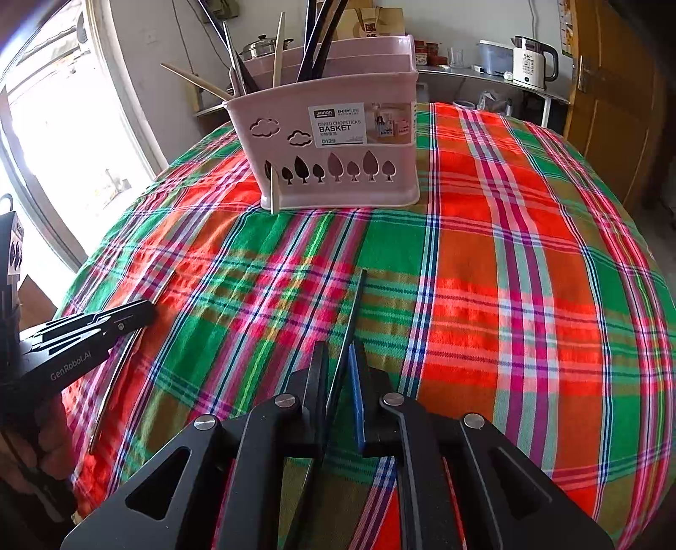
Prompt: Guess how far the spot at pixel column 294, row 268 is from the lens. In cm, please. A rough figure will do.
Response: 18 centimeters

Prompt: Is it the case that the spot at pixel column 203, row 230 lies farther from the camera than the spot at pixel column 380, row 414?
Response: yes

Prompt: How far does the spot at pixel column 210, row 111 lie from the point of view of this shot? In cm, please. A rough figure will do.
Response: 102 centimeters

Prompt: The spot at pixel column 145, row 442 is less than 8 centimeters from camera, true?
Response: no

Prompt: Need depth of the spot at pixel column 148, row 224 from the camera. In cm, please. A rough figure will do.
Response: 26 centimeters

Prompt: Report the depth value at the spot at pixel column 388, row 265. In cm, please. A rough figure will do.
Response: 17 centimeters

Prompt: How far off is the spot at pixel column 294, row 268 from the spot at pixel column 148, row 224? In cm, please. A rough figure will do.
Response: 24 centimeters

